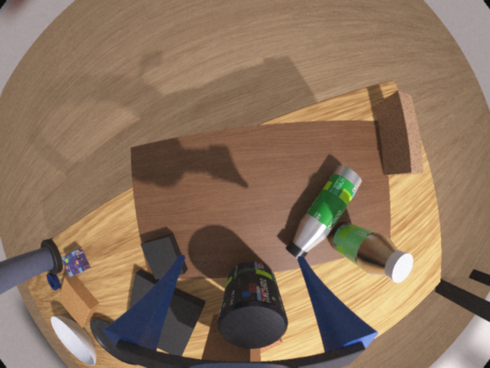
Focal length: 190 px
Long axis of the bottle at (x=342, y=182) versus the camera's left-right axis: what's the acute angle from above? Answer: 53°
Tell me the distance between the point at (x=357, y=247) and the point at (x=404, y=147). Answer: 0.17 m
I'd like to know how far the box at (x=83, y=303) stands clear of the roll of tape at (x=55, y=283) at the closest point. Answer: 0.03 m
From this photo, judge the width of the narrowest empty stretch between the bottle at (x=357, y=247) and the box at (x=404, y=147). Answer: 0.10 m
